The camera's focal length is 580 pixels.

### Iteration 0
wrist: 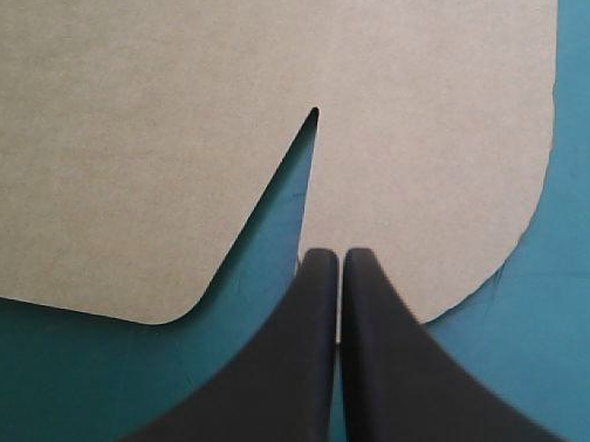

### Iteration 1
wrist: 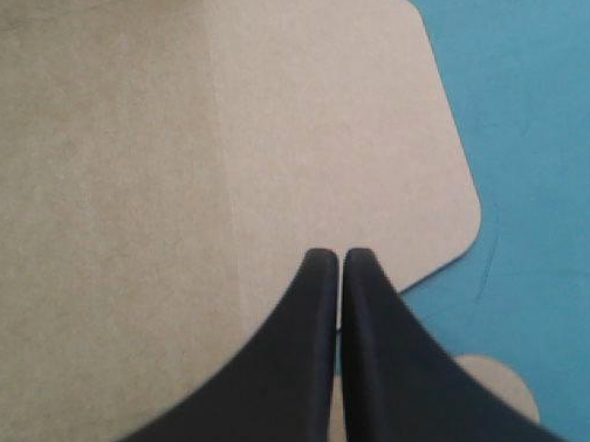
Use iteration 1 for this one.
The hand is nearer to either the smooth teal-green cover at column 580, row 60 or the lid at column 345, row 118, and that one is the lid.
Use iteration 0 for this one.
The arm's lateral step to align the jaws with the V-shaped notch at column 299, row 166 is 0.016 m to the left.
